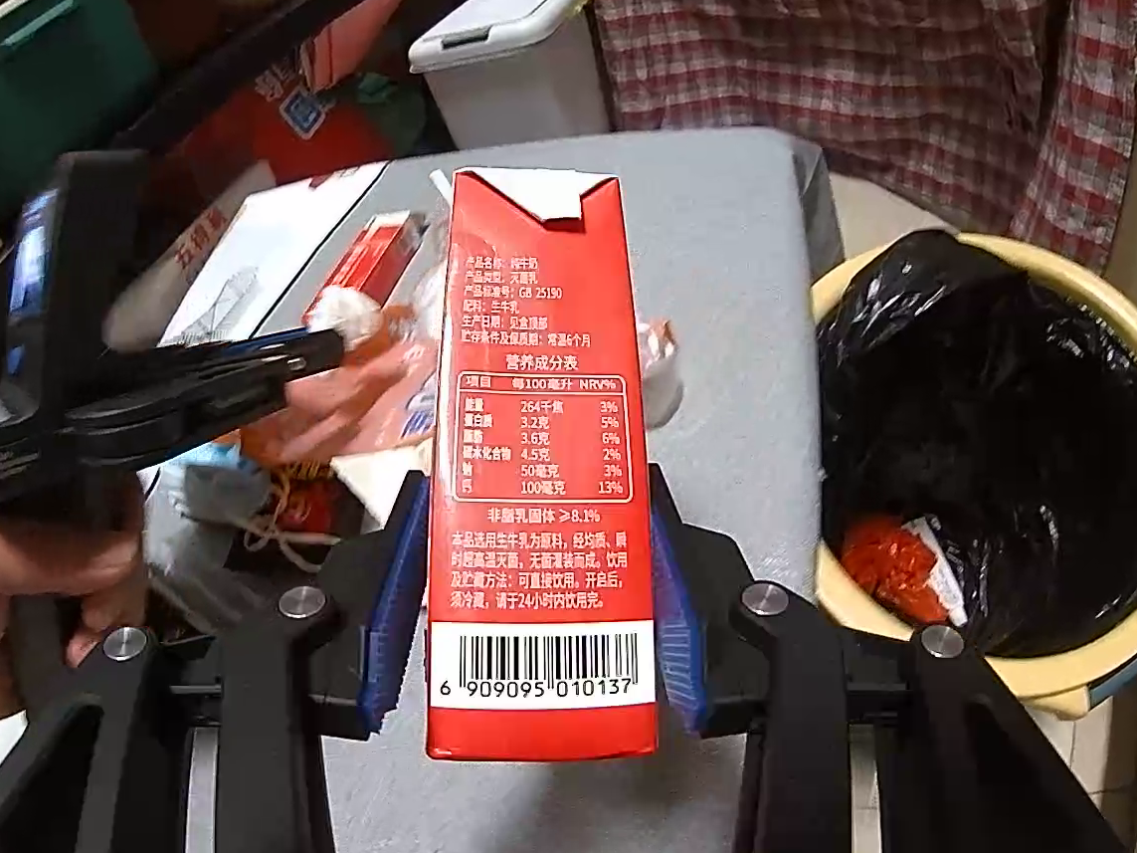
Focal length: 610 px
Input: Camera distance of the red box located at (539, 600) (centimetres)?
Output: About 9 cm.
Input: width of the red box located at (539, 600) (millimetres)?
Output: The red box located at (539, 600): about 36 mm.
